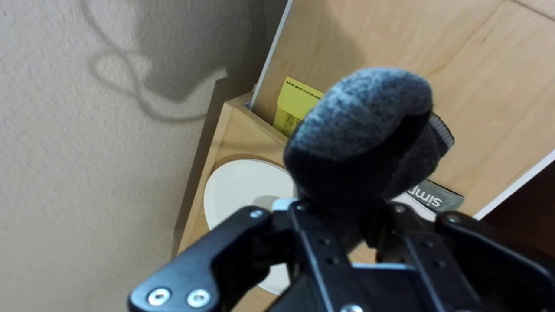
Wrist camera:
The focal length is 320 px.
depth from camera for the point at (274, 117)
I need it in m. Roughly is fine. 0.51 m
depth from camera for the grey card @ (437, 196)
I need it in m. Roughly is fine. 0.40 m
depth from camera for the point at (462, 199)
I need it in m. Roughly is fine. 0.39 m
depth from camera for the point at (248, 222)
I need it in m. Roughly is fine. 0.11 m
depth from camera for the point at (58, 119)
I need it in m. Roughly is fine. 0.48 m
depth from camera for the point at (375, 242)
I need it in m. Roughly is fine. 0.14 m
